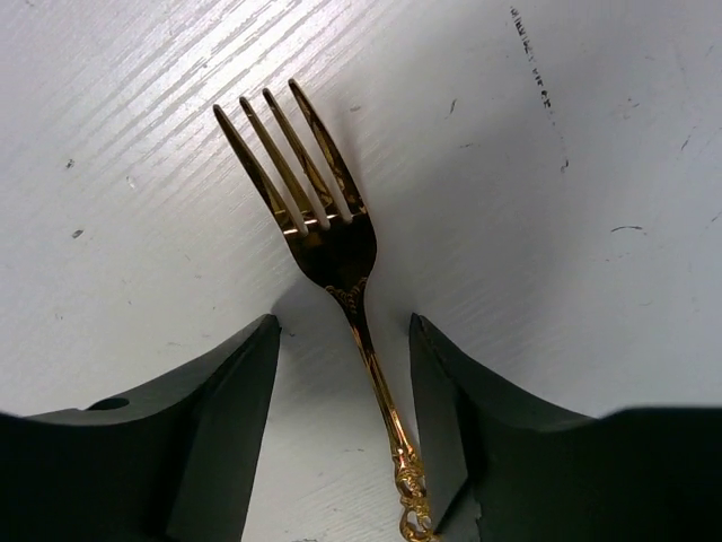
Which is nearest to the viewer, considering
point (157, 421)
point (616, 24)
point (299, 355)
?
point (157, 421)

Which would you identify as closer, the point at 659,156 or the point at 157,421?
the point at 157,421

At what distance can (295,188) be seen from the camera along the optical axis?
12.7 centimetres

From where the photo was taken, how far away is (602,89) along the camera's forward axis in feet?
0.381

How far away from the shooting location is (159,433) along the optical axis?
6.1 centimetres

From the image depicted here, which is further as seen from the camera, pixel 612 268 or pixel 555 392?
pixel 555 392

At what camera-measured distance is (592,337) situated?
150 millimetres

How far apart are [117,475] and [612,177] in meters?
0.136

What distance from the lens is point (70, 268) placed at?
0.465ft

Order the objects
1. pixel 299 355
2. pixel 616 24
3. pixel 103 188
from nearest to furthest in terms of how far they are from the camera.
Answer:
pixel 616 24 → pixel 103 188 → pixel 299 355

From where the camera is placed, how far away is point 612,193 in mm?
128

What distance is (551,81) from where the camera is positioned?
0.116m

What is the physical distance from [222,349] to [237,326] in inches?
1.60

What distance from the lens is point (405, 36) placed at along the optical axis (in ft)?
0.366

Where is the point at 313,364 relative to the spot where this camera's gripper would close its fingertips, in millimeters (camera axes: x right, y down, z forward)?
(-11, 14, 7)

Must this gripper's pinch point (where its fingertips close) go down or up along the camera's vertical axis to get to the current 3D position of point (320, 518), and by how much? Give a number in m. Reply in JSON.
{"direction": "down", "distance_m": 0.089}

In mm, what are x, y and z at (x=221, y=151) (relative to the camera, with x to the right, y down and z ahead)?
(-40, -36, 125)

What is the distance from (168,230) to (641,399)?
175 millimetres

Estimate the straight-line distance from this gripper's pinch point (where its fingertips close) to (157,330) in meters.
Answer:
0.064

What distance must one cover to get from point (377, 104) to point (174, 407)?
89mm

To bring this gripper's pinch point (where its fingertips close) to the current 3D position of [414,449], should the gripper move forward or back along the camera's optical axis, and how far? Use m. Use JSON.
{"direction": "forward", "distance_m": 0.024}

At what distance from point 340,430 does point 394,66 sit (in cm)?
12.8

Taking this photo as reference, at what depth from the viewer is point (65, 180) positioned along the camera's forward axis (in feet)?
0.424

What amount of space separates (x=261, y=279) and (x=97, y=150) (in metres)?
0.059

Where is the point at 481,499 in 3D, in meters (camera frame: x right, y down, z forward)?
(0.017, 0.032, 0.063)

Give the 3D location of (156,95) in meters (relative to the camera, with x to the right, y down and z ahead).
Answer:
(-0.056, -0.049, 0.119)

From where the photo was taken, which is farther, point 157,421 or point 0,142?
point 0,142
